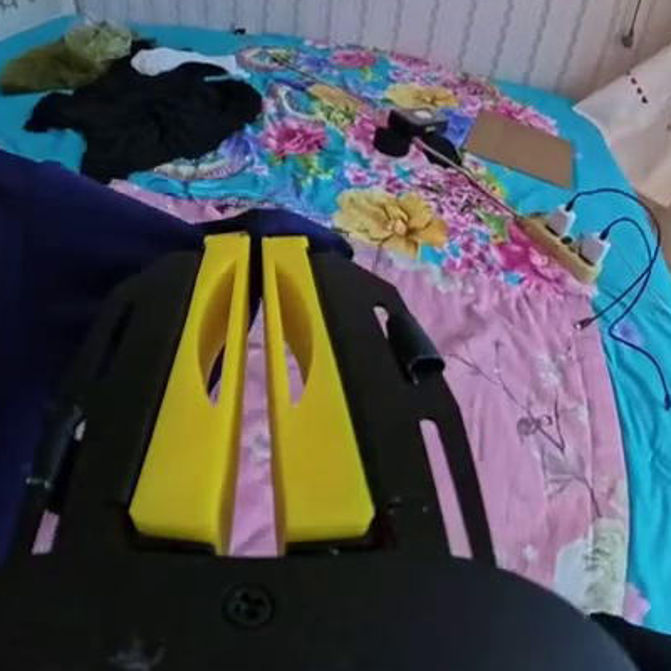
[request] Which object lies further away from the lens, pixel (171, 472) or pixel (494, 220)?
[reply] pixel (494, 220)
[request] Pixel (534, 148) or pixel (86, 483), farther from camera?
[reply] pixel (534, 148)
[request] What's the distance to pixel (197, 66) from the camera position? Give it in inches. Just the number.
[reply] 46.8
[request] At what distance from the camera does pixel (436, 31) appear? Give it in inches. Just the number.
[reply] 57.8
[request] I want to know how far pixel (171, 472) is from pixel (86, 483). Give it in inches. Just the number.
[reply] 0.5
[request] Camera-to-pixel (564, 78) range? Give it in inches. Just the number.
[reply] 59.1
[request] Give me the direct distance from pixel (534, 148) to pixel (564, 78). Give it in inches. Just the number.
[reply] 23.8
